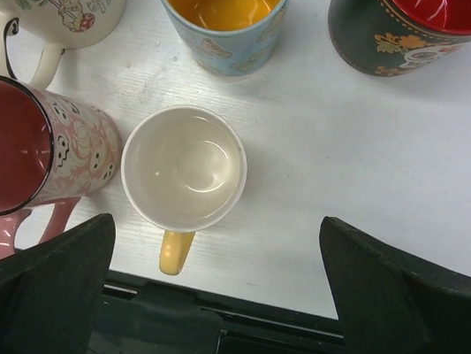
Measuring horizontal pixel position from the image's left edge, is the blue mug @ column 226, row 11 nearer to that edge than the pink mug @ column 24, row 148?
no
If you kept only the pixel columns with index above width / 2, would the pink mug @ column 24, row 148 still be visible?
no
